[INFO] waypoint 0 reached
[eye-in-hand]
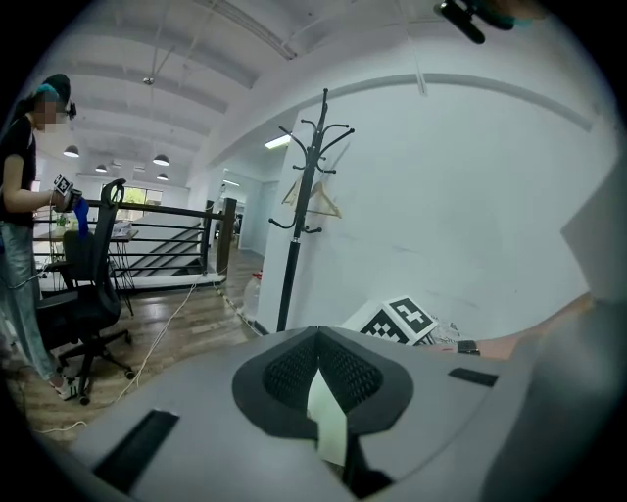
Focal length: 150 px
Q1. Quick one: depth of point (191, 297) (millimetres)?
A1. 1455 millimetres

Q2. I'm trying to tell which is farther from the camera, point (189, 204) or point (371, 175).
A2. point (189, 204)

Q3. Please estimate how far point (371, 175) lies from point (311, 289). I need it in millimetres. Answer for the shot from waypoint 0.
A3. 759 millimetres

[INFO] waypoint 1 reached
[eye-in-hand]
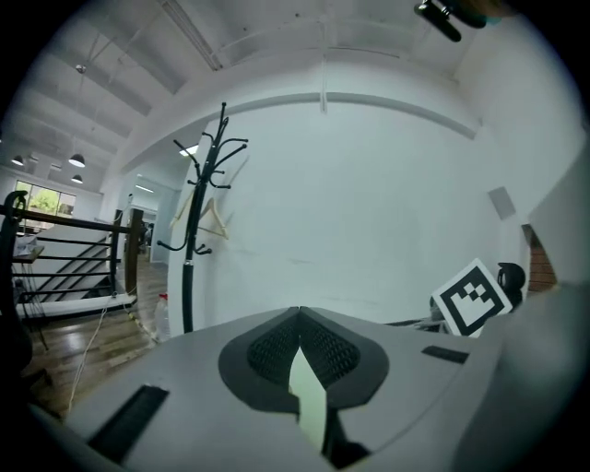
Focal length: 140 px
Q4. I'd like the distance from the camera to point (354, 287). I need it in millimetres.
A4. 599 millimetres

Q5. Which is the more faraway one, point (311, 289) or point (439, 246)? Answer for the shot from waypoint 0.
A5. point (311, 289)

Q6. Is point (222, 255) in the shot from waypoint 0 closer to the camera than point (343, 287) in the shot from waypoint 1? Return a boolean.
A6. false

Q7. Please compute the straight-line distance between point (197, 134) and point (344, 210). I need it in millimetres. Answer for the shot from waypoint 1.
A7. 1759 millimetres

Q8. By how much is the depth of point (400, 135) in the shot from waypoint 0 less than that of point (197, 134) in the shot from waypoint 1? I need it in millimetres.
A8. 541 millimetres

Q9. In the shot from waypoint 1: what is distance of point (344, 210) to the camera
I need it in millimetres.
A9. 649 millimetres

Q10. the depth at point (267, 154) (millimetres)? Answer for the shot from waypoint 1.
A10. 777 millimetres

